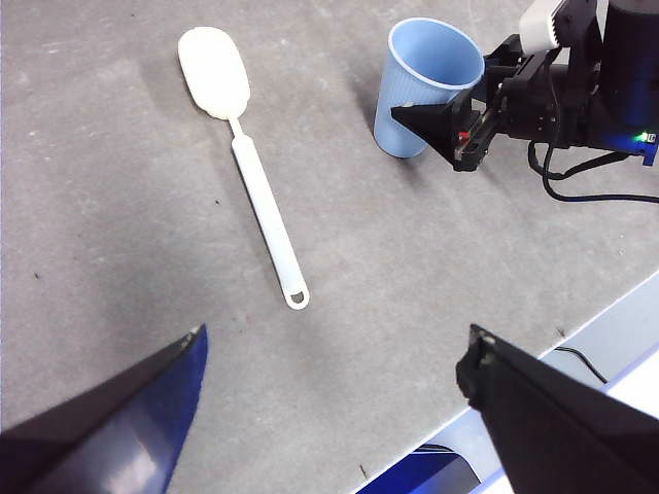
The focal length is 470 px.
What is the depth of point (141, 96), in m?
0.44
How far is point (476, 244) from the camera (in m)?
0.45
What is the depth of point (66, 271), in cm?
35.6
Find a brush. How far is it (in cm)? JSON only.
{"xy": [248, 154], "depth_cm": 41.3}
